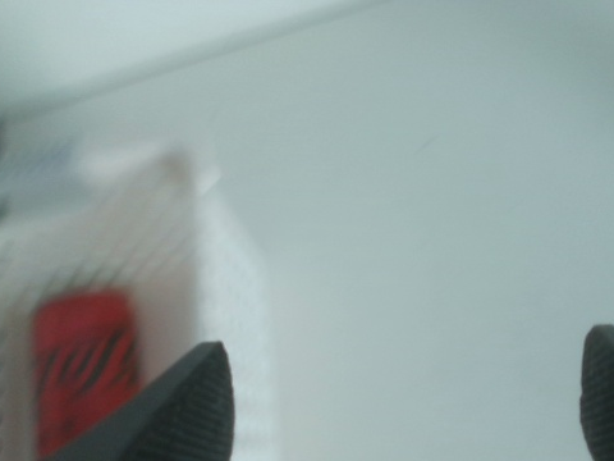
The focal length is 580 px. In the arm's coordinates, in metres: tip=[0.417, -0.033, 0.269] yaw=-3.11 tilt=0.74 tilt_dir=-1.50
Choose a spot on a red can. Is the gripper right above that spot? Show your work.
Red can: at (82, 365)
Going straight down, the gripper lands at: (422, 433)
Offset right in the picture ~ -0.196 m
Offset up in the picture ~ 0.041 m
Picture right, in the arm's axes = (cos(yaw), sin(yaw)) = (cos(-3.11), sin(-3.11)) = (-1.000, -0.032)
Picture up, in the arm's axes = (-sin(yaw), cos(yaw)) = (0.032, -1.000)
Move = offset right * picture right + offset up * picture up = -0.196 * (-1.000, -0.032) + 0.041 * (0.032, -1.000) = (0.197, -0.035) m
Target = tip + move = (0.417, -0.033) + (0.197, -0.035) = (0.614, -0.068) m
Distance to move = sqrt(0.197**2 + (-0.035)**2) = 0.200 m
Lined up (within 0.02 m)? 0.200 >= 0.02, so no
